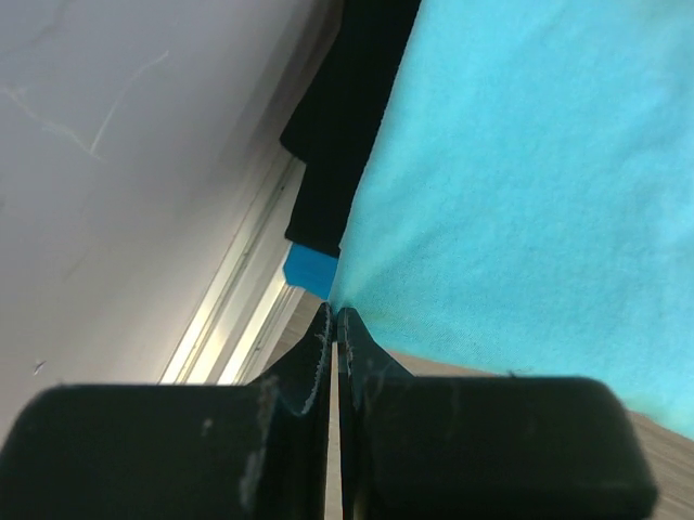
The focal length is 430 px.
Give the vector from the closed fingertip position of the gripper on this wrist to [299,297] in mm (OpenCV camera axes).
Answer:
(-29, 5, 140)

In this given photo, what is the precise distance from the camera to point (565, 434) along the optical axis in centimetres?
3.2

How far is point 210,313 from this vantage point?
1.092ft

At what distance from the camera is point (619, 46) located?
157 mm

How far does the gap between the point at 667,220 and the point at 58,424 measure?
0.635 ft

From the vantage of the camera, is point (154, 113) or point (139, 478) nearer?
point (139, 478)

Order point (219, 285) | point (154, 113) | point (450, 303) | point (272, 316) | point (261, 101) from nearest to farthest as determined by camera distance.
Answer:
point (154, 113) < point (450, 303) < point (261, 101) < point (272, 316) < point (219, 285)

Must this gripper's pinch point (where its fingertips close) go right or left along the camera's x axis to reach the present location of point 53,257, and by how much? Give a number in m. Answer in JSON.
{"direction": "left", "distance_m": 0.071}

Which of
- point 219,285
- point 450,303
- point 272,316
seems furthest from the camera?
point 219,285

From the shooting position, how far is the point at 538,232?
15.8 cm

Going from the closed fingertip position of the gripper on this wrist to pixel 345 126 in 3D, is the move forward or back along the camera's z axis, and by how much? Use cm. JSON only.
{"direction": "forward", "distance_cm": 4.9}

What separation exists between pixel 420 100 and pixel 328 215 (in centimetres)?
7.6

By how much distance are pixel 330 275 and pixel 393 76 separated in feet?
0.364

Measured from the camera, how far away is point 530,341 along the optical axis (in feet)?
0.503

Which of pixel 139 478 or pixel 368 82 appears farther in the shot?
pixel 368 82

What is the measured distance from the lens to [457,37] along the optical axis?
14.9cm

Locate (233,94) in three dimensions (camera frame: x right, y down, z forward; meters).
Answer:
(-0.044, -0.065, 0.165)

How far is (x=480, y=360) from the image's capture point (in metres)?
0.151

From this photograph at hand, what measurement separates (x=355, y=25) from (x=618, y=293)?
0.158 meters

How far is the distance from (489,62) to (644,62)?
2.38 inches

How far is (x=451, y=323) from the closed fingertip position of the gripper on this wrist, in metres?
0.040

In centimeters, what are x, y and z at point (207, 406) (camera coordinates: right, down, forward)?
(-1.1, 1.1, 3.3)

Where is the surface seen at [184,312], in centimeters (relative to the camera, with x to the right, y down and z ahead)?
(-11.7, 3.6, 30.4)

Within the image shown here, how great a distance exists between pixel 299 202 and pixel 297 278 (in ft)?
0.196

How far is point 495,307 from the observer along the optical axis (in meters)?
0.154

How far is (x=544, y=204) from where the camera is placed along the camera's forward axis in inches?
6.24

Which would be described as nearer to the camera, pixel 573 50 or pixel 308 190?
pixel 573 50
